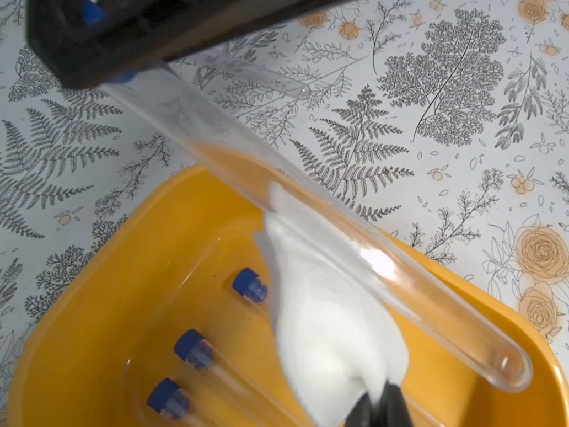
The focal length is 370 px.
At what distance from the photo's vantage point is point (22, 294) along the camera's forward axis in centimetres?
29.5

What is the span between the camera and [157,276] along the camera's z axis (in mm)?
251

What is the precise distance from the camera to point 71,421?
0.21m

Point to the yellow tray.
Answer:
(95, 320)

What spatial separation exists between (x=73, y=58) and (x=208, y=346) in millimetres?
185

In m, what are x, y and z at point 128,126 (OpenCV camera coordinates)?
(-0.120, -0.068, 0.335)

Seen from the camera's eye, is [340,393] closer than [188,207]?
Yes

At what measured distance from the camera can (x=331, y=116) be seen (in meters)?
0.31

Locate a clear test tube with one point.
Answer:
(354, 257)

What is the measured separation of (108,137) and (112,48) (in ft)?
0.86

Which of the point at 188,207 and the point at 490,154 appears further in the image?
the point at 490,154

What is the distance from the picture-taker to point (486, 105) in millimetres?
286

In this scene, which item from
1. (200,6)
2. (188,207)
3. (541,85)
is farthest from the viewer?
(541,85)

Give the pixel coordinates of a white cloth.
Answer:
(329, 320)

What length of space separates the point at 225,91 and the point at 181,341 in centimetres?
19.0

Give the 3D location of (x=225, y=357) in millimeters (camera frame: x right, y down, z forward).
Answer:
(-32, 82, 248)

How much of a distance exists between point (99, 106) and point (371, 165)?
230 mm

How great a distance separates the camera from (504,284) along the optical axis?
0.23 metres

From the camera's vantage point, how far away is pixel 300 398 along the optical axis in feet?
0.32

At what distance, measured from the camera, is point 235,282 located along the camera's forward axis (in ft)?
0.82
